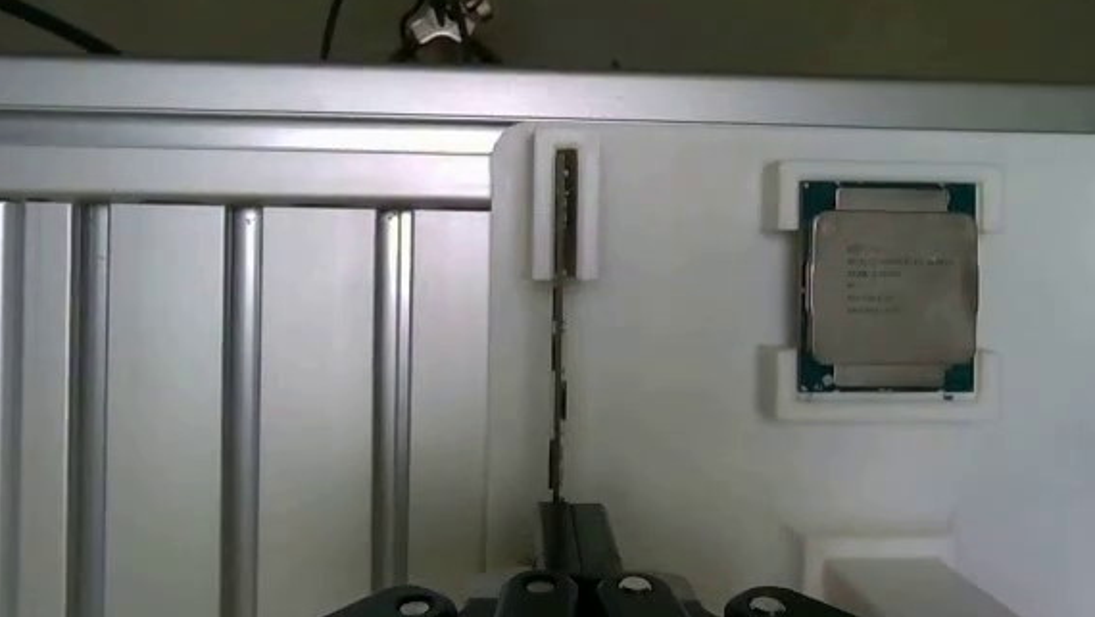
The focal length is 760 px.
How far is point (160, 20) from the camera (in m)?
1.039
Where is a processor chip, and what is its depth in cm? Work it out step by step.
Pixel: (890, 248)
Edge pixels: (887, 390), (890, 184)
Size in the image = sqrt((890 - 887)^2 + (390 - 184)^2) = 206 px
Real size ≈ 5.1 cm
Depth = focal length * real size / size in the image = 760 * 5.1 / 206 = 18.8 cm
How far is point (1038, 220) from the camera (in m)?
0.199
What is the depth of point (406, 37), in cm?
68.1
